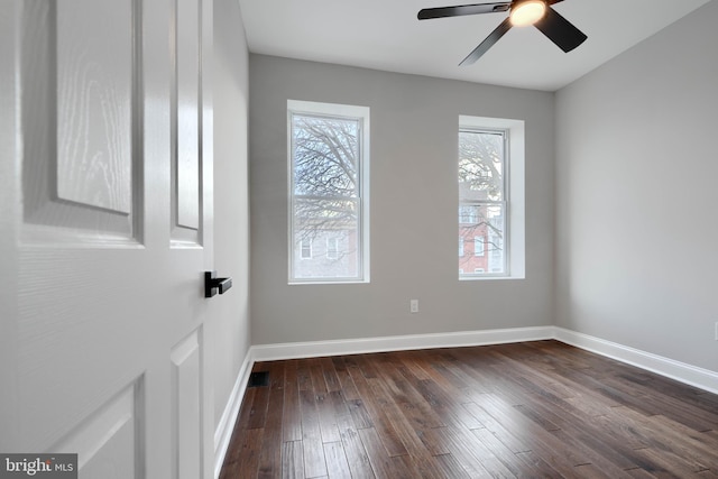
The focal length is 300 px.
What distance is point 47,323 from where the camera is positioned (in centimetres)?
29

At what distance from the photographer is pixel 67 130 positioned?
33 cm

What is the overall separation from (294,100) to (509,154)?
253 centimetres

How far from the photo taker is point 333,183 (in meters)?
3.10

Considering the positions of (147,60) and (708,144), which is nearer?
(147,60)

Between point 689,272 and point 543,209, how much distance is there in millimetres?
1357

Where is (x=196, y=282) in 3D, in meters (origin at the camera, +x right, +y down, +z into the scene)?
(-0.40, 0.10, 0.74)

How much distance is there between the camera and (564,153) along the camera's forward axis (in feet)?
11.0

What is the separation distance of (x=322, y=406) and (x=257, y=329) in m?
1.09

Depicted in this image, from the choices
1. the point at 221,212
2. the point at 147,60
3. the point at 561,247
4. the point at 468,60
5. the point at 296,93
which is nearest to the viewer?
the point at 147,60

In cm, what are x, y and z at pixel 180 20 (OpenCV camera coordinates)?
(-39, -48, 67)

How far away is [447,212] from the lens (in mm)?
3176

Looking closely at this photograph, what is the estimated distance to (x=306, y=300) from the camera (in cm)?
288

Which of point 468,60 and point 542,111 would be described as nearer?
point 468,60

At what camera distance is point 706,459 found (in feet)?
4.89

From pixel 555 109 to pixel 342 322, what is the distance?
336cm

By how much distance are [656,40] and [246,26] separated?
335 cm

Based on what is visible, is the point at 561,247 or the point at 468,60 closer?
the point at 468,60

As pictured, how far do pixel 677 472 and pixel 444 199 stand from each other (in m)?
2.39

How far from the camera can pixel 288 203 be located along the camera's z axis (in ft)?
9.55

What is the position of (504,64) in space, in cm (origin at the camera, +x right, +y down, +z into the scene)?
(140, -169, 294)

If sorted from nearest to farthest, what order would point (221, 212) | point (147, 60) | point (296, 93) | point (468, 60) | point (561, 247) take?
point (147, 60) → point (221, 212) → point (468, 60) → point (296, 93) → point (561, 247)

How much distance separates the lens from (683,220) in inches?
92.4
